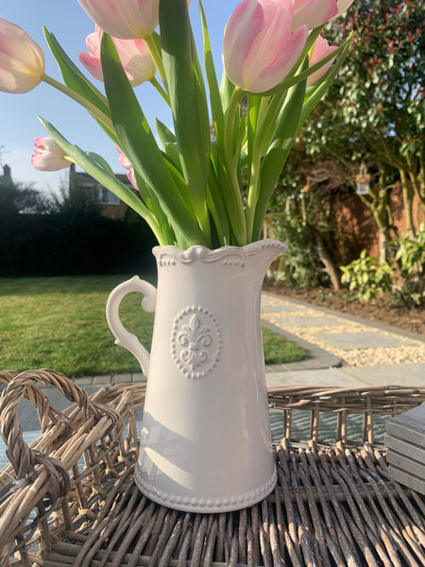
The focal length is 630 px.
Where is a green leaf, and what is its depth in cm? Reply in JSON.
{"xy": [144, 146], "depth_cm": 49.3}
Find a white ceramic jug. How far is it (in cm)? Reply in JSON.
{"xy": [203, 379], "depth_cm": 51.2}
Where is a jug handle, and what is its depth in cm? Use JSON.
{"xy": [119, 326], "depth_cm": 58.6}
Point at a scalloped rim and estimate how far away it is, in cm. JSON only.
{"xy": [215, 253], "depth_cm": 50.9}
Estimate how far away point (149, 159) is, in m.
0.494
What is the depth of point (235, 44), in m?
0.438
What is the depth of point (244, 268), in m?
0.523
